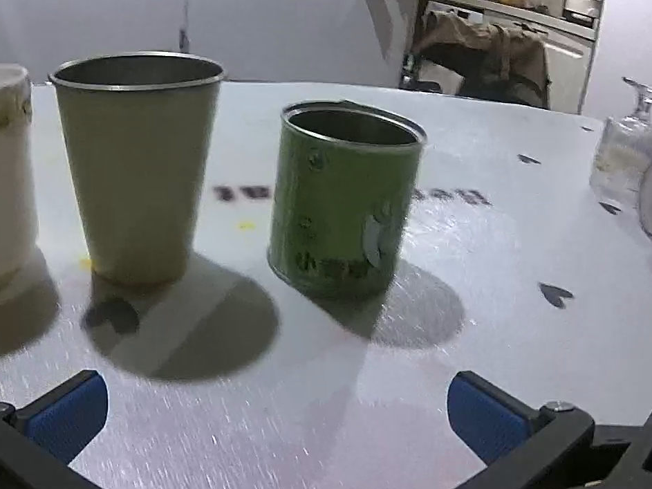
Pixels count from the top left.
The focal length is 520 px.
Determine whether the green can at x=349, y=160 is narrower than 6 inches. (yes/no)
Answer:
Yes
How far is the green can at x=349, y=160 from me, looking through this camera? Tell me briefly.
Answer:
In camera coordinates, the green can at x=349, y=160 has a depth of 22.4 centimeters.
